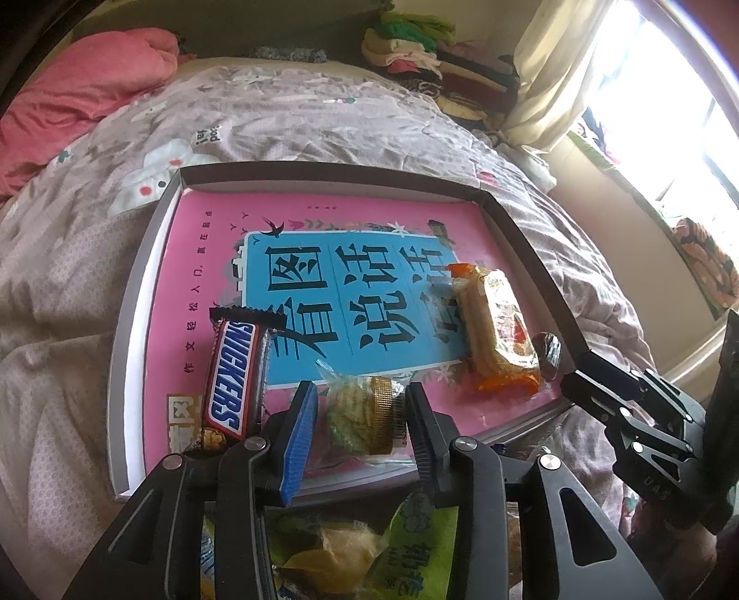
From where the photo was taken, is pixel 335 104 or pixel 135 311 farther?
pixel 335 104

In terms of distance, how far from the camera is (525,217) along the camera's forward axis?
334 millimetres

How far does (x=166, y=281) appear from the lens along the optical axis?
0.480ft

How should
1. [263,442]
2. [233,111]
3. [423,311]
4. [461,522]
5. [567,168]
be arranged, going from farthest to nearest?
[567,168]
[233,111]
[423,311]
[263,442]
[461,522]

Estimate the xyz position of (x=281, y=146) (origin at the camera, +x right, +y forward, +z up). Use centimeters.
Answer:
(-9.7, 28.6, 20.1)

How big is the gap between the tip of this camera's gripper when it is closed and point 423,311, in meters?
0.079

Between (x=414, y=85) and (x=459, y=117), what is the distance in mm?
341

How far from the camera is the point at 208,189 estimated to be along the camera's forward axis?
0.627 ft

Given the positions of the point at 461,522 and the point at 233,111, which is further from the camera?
the point at 233,111

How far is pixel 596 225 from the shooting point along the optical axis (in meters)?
1.148

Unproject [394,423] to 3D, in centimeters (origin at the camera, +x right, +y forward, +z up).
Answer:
(1.2, 10.7, -4.2)

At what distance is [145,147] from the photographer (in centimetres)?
22.0

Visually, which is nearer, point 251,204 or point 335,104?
point 251,204

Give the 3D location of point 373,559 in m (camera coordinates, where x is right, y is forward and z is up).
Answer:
(0.004, 0.078, -0.091)

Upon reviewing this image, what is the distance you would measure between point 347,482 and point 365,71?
5.350 ft

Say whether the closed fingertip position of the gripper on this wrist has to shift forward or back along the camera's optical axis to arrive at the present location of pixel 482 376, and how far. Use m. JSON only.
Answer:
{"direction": "forward", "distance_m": 0.026}

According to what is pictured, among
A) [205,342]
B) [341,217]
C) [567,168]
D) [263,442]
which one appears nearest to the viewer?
[263,442]

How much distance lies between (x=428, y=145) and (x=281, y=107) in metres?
0.266

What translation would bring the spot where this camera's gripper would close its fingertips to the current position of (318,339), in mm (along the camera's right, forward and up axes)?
(-25, 27, 21)

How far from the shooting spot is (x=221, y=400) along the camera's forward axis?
10.8 centimetres

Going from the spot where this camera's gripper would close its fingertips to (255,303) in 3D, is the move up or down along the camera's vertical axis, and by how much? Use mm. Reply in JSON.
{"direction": "up", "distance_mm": 42}

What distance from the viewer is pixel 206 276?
0.159 m

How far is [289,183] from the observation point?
21.5 centimetres

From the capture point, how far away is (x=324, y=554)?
0.241ft

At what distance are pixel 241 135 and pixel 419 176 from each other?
0.232 metres

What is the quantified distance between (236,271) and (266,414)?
9.3cm

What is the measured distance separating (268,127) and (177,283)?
0.955ft
